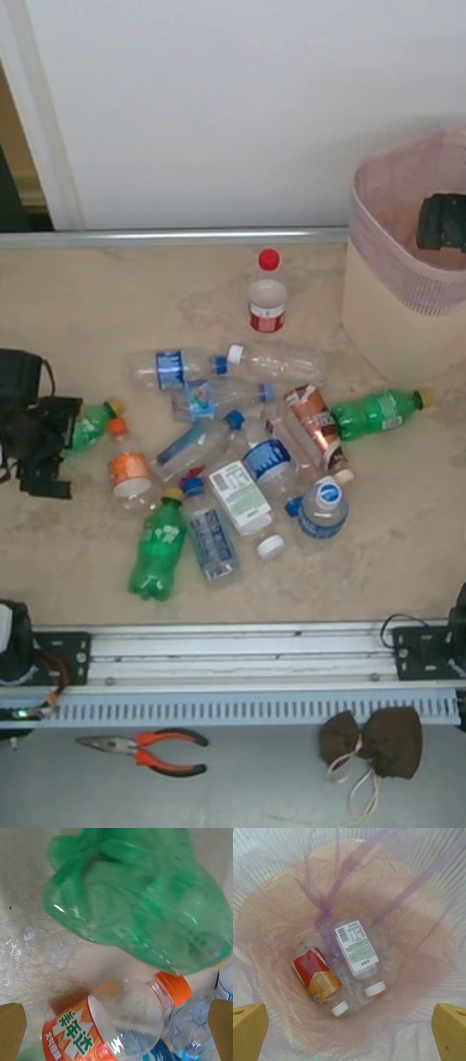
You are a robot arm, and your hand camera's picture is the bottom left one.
1. tool tip to the orange-capped bottle at (122, 1018), in tool frame
right by 0.6 centimeters / down by 4.8 centimeters / forward by 3.8 centimeters
2. Before grasping the crushed green bottle at (140, 903), what lateral and vertical alignment move is needed?
right by 0.9 centimeters / up by 5.1 centimeters
3. What is the depth value of the crushed green bottle at (140, 903)?
7.3 centimeters
